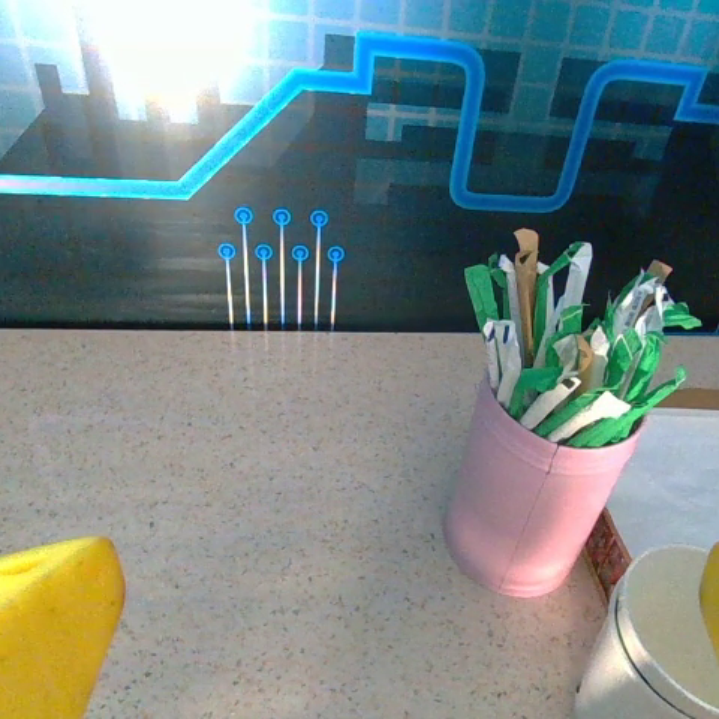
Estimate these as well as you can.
The along-axis distance from the fingertips to the takeout coffee at (659, 643) works out to 122 millimeters.
Measured left/right from the fingertips, the takeout coffee at (659, 643) sits 122 millimeters right.
